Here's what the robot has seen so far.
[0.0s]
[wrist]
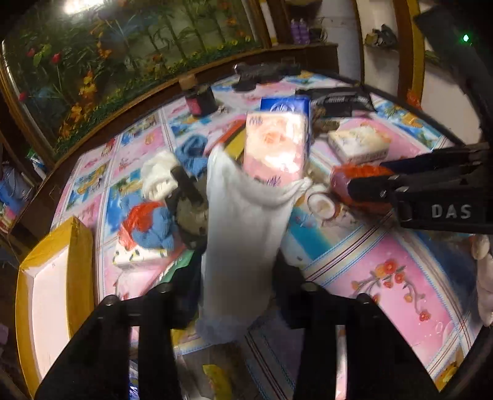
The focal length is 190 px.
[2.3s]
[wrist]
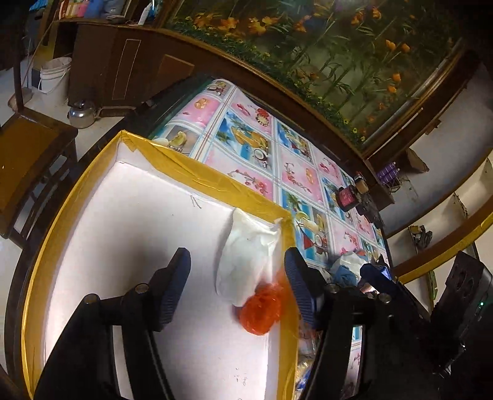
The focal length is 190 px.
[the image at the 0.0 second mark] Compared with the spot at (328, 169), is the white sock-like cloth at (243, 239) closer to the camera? Yes
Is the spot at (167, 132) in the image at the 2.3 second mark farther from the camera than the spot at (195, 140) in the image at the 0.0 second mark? Yes
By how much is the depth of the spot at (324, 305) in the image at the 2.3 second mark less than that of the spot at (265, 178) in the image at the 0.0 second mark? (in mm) 92 millimetres
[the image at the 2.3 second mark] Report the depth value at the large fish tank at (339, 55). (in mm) 817 millimetres
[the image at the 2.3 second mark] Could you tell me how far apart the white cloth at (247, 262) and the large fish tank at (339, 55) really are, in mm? 1360 millimetres
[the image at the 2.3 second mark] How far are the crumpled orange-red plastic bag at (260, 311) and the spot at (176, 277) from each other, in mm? 100 millimetres
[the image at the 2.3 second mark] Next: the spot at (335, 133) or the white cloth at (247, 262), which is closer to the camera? The white cloth at (247, 262)
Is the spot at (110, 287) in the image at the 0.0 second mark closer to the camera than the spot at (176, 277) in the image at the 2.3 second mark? No
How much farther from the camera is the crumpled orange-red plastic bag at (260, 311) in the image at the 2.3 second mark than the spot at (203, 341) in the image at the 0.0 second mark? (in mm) 40 millimetres
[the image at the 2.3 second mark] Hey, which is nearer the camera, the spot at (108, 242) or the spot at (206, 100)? The spot at (108, 242)
